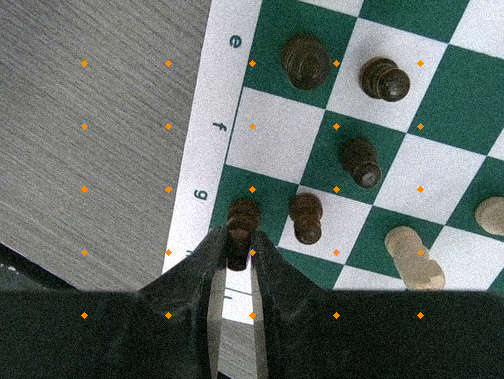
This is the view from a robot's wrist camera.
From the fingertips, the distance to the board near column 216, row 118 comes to 54 mm.
